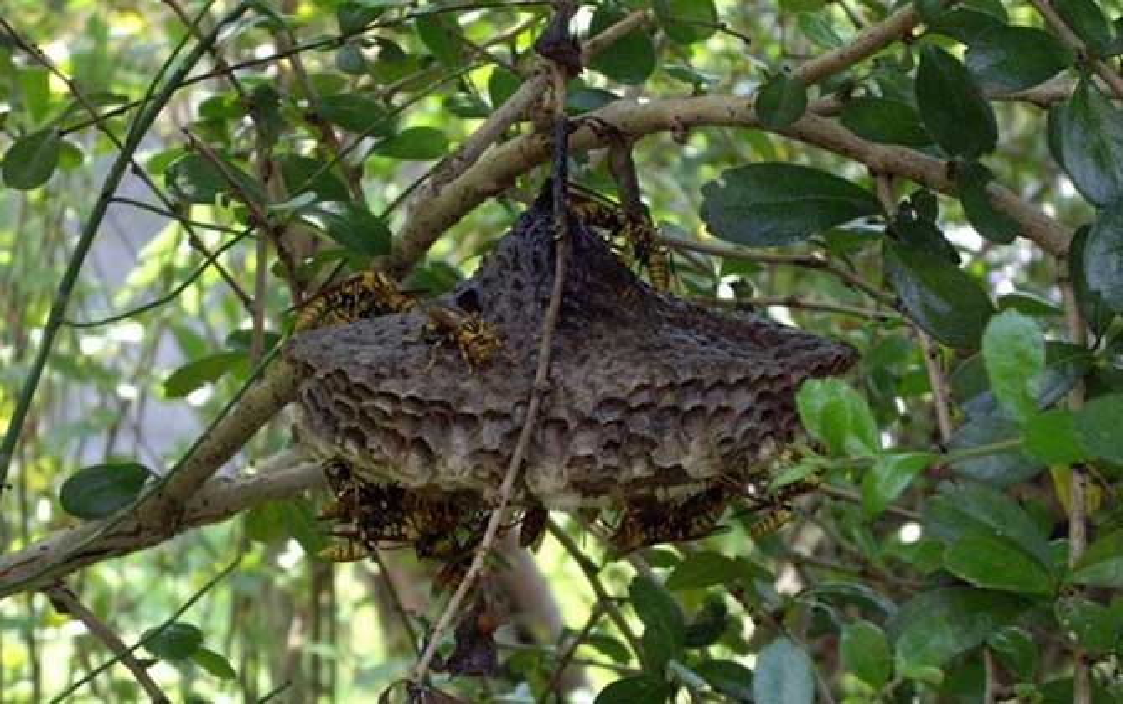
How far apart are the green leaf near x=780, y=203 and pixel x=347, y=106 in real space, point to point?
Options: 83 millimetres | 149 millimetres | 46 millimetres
149 millimetres

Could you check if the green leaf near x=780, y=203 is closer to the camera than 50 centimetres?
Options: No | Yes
No

